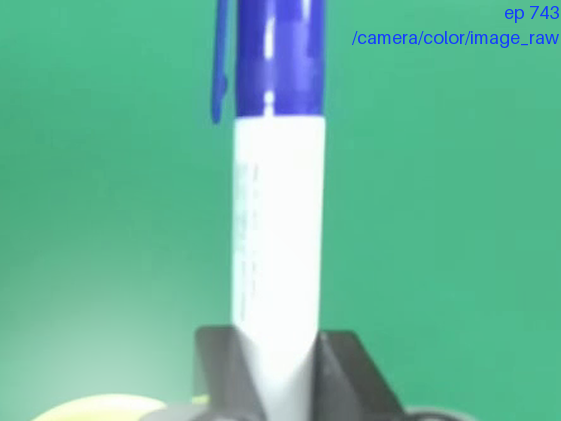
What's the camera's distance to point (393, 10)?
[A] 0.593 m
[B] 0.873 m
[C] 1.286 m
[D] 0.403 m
[A]
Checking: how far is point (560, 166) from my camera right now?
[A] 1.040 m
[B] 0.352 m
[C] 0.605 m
[C]
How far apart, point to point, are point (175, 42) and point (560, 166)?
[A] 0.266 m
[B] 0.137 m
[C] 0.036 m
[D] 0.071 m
[A]
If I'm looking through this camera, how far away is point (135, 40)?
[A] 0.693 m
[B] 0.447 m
[B]
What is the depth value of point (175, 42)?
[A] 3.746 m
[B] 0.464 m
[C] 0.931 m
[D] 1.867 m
[B]
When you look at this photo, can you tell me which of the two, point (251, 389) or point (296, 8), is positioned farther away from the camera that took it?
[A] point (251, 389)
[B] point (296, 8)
[B]
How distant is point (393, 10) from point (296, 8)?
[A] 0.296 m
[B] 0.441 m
[B]
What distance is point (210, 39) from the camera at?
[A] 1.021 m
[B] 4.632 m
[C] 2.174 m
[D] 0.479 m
[D]
